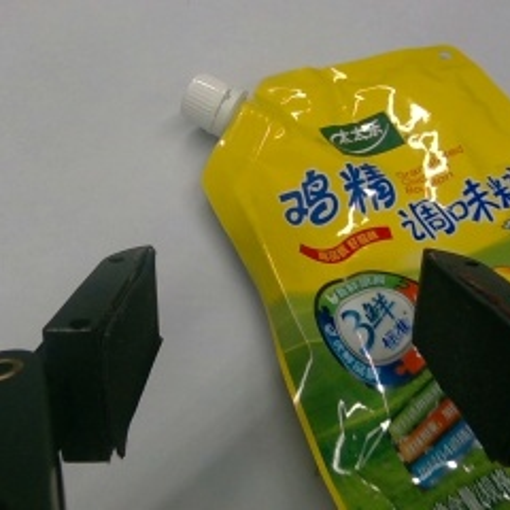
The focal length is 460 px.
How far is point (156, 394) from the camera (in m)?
0.142
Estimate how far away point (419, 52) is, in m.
0.220
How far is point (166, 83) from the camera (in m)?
0.215
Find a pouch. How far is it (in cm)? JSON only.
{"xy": [430, 200], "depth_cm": 17.9}
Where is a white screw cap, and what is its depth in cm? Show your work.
Pixel: (213, 103)
Endpoints: (185, 92), (232, 115)
Span in pixels = √((232 - 185)² + (115 - 92)²) = 52 px
Physical span ≈ 2.1 cm
Depth = focal length · physical span / span in pixels = 460 · 2.1 / 52 = 18.6 cm
